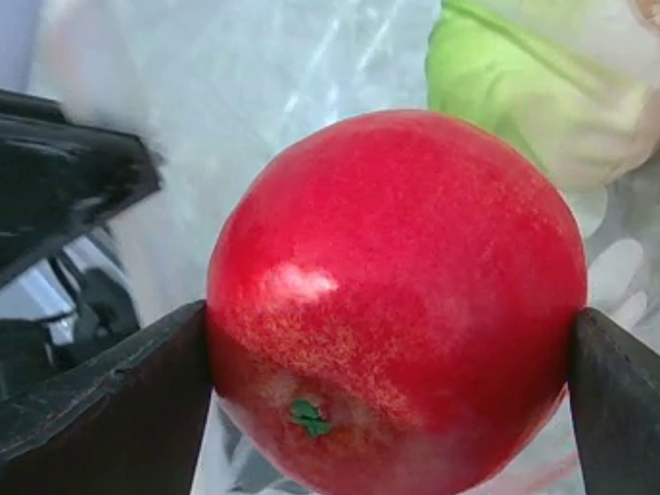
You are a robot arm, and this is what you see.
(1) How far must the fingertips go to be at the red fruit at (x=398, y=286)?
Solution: 1.1 inches
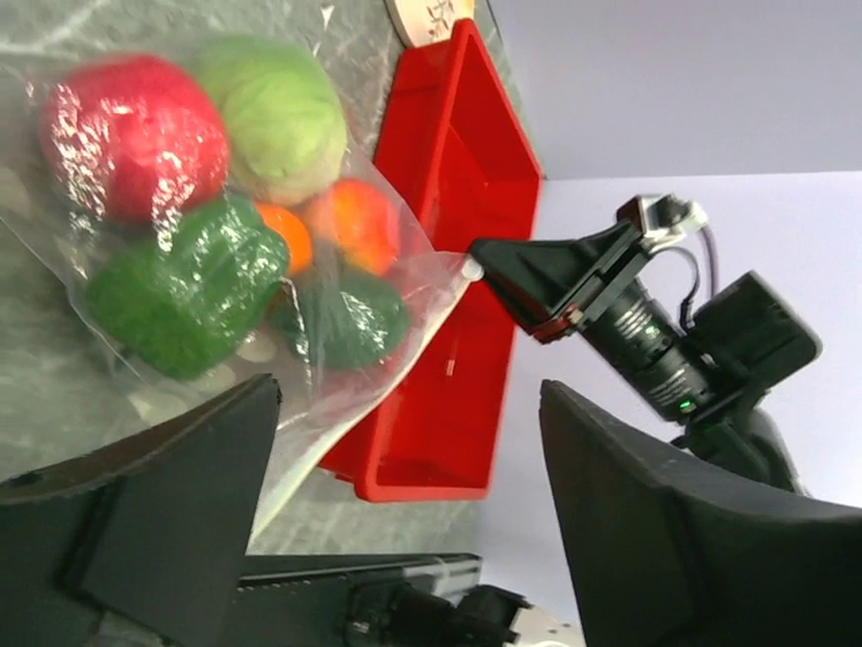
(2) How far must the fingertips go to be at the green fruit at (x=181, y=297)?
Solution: 5.1 inches
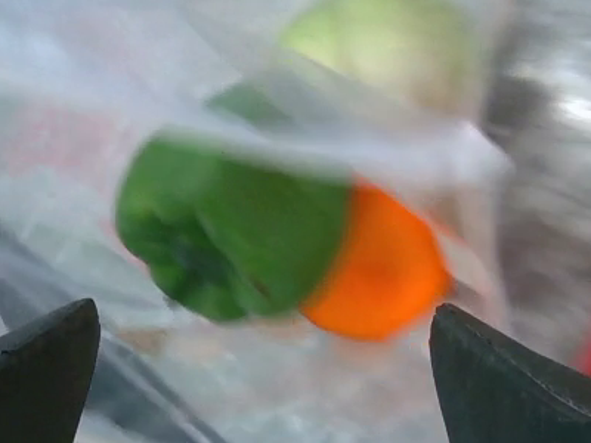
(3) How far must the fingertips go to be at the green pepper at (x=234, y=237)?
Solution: 1.6 inches
